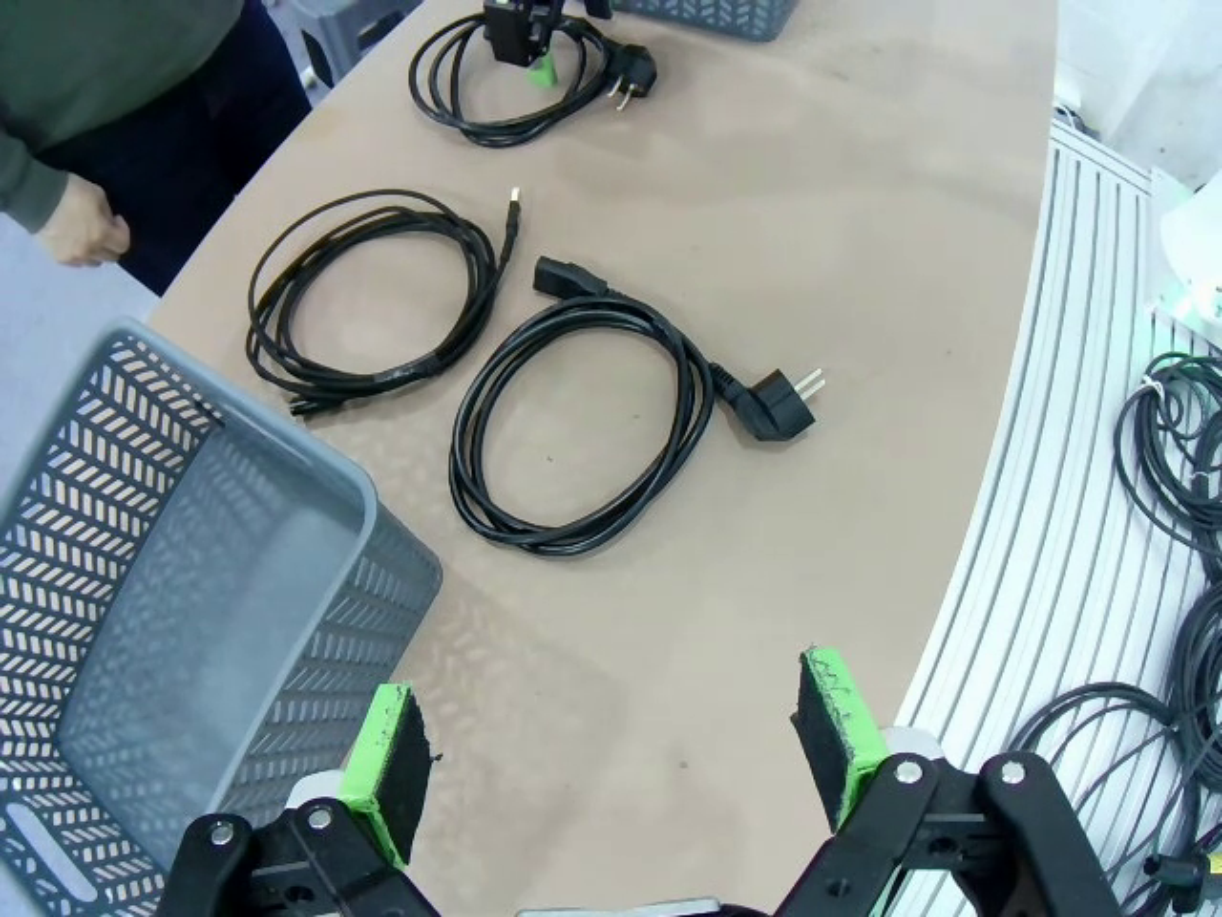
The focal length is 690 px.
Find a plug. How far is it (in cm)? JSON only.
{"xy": [770, 409], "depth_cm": 37.0}
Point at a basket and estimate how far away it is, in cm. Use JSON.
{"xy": [249, 574], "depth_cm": 38.5}
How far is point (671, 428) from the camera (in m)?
0.40
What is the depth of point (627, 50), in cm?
45.7
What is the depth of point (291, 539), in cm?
39.1
